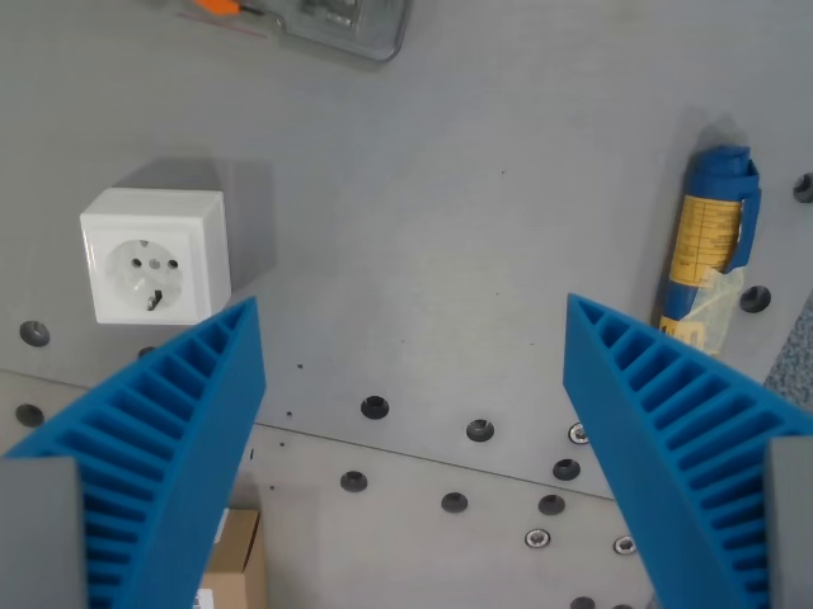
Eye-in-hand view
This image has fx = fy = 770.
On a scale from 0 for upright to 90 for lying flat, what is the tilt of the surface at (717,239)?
78 deg
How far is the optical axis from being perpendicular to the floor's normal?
65 deg
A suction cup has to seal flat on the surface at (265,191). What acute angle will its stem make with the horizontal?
90 deg
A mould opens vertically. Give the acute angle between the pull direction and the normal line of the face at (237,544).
89 deg
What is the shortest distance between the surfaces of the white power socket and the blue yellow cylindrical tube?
24.7 cm
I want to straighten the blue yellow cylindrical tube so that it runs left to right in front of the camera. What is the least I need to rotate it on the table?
86 deg
